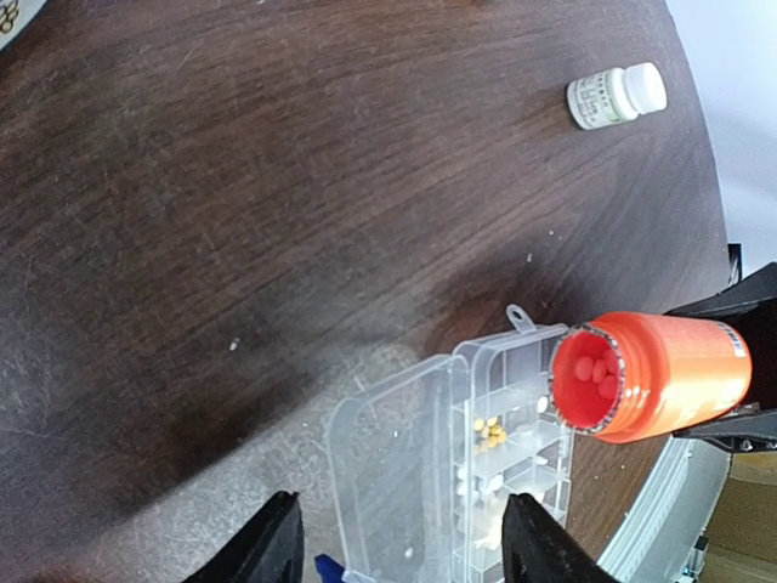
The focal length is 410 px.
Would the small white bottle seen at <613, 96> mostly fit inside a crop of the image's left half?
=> no
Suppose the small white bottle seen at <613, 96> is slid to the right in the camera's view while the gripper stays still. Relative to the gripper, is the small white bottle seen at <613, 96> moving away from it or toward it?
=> away from it
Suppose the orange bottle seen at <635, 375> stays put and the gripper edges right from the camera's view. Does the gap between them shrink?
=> yes
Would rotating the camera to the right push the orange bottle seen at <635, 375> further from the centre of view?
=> no
